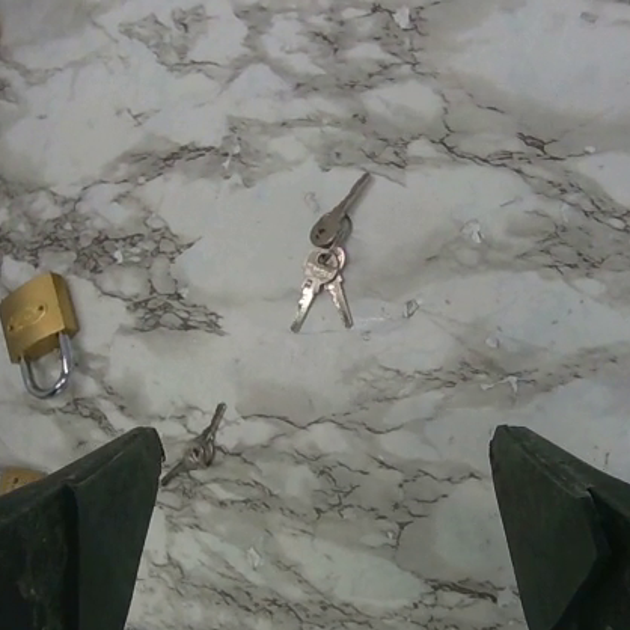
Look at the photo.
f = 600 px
Which of the brass padlock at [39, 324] or the silver key at [335, 226] has the larger y coordinate if y increases downward in the image?
the brass padlock
In a Ken Burns effect going from the silver key at [335, 226] to the brass padlock, does the view drift left or right?
left
If a loop walks image rows from top to bottom, which of the brass padlock or the silver key at [335, 226] does it hit last?
the brass padlock
With respect to the brass padlock, does a rightward slide of the gripper in the camera image move it away from it or toward it?
away from it
